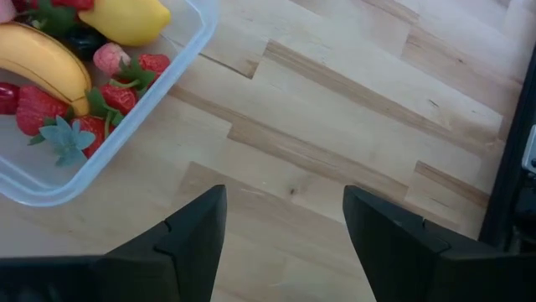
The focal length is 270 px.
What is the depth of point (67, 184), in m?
0.153
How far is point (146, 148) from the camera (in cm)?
22.8
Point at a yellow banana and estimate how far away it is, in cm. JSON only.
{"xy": [42, 62], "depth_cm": 18.5}
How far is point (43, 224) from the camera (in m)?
0.210
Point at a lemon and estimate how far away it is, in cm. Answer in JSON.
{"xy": [126, 18], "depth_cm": 19.6}
